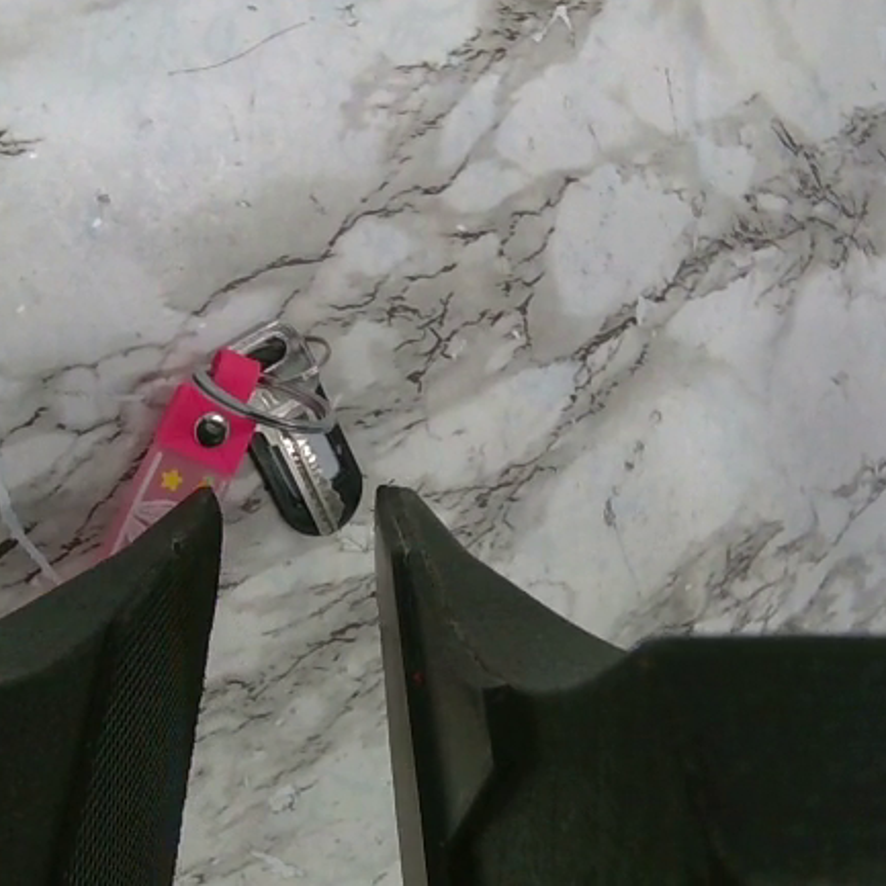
Question: How far should the end effector advance along its axis to be level with the little dark key at 301,481? No need to be exact. Use a full sentence.
Answer: The gripper's remaining advance to be level with the little dark key at 301,481 is 25 millimeters.

Question: Does the extended centerline of the gripper come within 47 millimeters of the little dark key at 301,481?
Answer: yes

